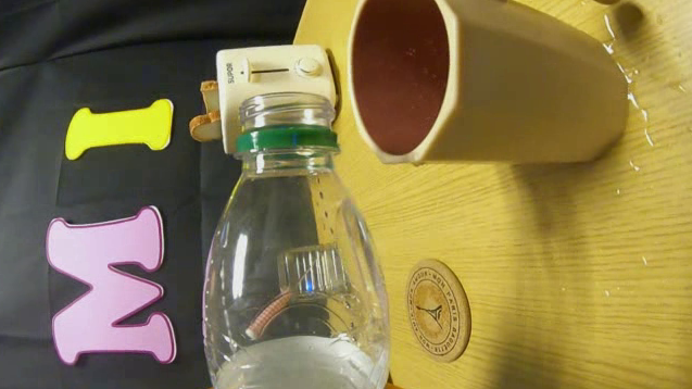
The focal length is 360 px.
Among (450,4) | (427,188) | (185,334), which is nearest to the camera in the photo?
(450,4)

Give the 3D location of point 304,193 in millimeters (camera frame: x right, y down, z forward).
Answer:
(-12, 0, 103)

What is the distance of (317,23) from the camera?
528 millimetres

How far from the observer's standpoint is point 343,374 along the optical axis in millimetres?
93

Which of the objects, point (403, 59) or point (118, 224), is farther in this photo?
point (118, 224)

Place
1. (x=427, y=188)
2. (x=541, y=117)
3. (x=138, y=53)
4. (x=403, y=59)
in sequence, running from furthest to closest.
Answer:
(x=138, y=53) → (x=427, y=188) → (x=403, y=59) → (x=541, y=117)

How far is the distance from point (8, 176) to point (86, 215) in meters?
0.32

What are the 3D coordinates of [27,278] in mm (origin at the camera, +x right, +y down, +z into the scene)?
(-693, 180, 526)

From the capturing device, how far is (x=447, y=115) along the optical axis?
0.09 meters

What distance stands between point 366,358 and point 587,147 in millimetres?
130

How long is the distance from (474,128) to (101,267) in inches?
28.96

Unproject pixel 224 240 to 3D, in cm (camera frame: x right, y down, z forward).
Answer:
(-3.6, 1.5, 10.1)

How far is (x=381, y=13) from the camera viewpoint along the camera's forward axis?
5.12 inches

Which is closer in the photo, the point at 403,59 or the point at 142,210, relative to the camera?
the point at 403,59

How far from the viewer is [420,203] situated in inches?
12.60

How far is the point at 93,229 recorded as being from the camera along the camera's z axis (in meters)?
0.61

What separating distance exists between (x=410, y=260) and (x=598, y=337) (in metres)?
0.21

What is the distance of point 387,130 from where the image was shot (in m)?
0.14

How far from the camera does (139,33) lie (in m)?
0.81

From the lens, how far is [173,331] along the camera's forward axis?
57.0 cm

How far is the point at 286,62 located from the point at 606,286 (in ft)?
1.43

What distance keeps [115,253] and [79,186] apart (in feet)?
0.70

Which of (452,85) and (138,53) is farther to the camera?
(138,53)
